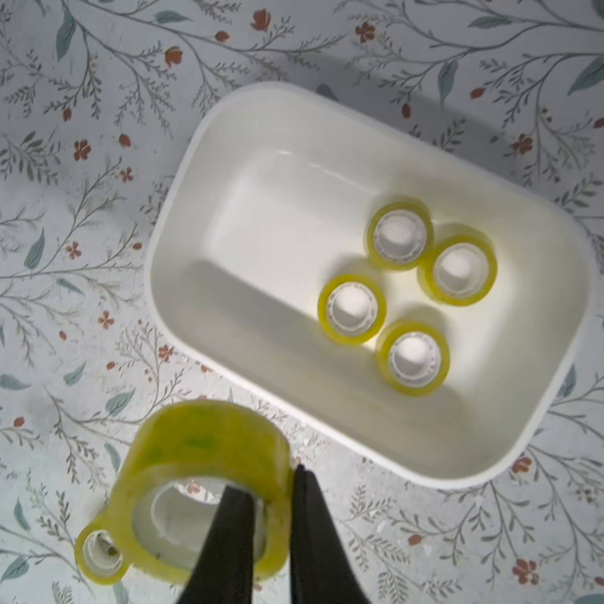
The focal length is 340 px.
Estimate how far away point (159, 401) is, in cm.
28.3
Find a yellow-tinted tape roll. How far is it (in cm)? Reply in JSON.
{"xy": [467, 242], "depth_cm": 23.2}
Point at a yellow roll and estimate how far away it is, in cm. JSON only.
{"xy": [399, 227], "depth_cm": 24.7}
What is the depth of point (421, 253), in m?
0.23
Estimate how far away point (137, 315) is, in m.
0.28
